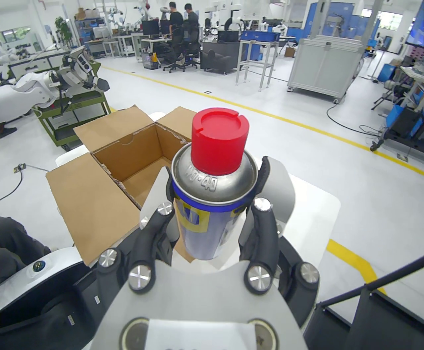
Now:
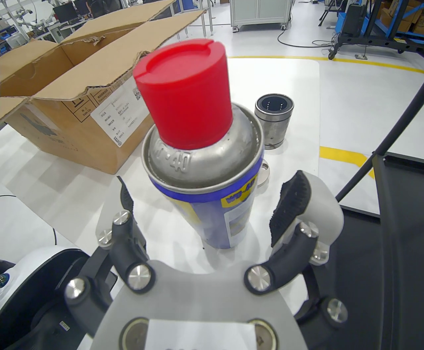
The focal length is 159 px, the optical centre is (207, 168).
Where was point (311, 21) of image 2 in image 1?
[365, 101]
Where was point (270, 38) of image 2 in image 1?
[320, 108]
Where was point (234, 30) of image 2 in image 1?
[288, 89]
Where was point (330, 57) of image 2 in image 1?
[371, 149]
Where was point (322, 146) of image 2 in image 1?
[332, 240]
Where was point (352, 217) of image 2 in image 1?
[333, 322]
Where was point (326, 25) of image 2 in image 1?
[379, 111]
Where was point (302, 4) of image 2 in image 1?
[361, 80]
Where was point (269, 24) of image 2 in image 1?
[323, 95]
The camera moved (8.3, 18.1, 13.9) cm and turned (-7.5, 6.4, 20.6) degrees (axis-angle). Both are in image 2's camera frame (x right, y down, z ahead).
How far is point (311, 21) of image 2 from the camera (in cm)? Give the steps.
Match in image 1: (365, 101)
Lens distortion: too large to triangulate
Estimated depth ≈ 260.3 cm
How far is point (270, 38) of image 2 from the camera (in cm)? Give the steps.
Match in image 1: (320, 108)
Lens distortion: too large to triangulate
Estimated depth ≈ 232.7 cm
